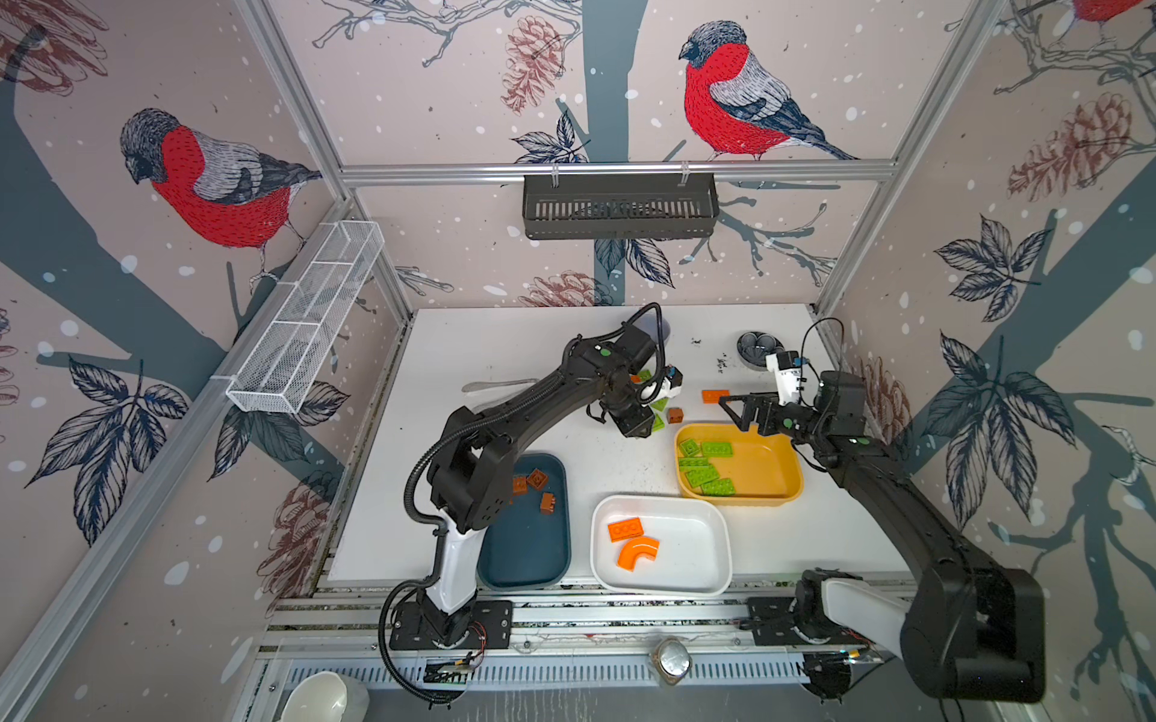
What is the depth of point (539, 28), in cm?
79.9
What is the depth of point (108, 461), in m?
0.521
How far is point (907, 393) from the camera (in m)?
0.952
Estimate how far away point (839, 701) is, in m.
0.674
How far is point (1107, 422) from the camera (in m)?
0.569
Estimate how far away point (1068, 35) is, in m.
0.619
